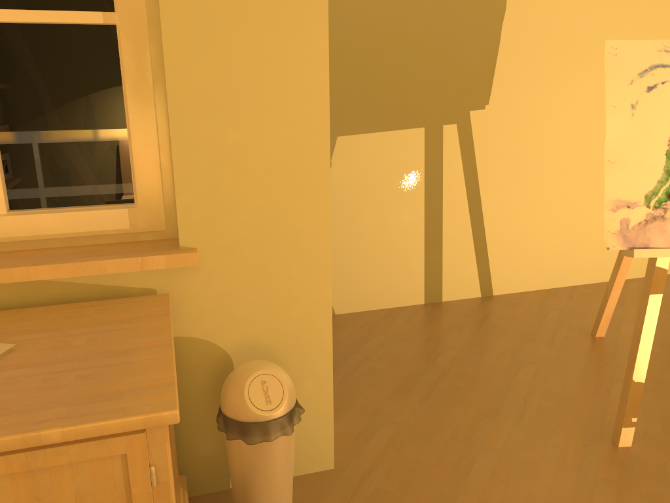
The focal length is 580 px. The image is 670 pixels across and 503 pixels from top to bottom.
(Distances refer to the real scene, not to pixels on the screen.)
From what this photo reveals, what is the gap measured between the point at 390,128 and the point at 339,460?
1.88m

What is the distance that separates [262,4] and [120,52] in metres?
0.43

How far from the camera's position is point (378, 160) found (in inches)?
129

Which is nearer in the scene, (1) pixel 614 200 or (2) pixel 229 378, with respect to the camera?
(2) pixel 229 378

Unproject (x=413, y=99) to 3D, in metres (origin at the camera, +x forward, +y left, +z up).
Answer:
(3.26, -0.44, 0.85)

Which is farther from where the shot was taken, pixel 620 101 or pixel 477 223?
pixel 477 223

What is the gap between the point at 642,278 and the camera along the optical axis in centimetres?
406

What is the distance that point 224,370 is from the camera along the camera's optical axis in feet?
6.00

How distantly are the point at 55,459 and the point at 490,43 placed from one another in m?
3.08

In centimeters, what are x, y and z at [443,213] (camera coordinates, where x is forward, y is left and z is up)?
(349, -65, 23)

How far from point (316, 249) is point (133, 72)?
739 millimetres

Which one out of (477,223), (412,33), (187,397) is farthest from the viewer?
(477,223)

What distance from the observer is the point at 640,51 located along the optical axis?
6.54ft

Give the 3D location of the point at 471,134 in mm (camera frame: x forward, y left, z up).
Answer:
(3414, -803, 687)

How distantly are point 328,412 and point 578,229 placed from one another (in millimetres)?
2544

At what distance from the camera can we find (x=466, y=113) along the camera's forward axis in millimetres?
3372

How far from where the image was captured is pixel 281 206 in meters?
1.75

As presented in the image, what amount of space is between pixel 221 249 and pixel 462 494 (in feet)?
3.67

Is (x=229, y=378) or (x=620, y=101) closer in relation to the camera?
(x=229, y=378)

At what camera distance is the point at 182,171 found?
1.64 meters

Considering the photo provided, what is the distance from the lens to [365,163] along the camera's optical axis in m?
3.27

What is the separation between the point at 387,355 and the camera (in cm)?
291

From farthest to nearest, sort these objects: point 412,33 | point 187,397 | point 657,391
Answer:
point 412,33
point 657,391
point 187,397
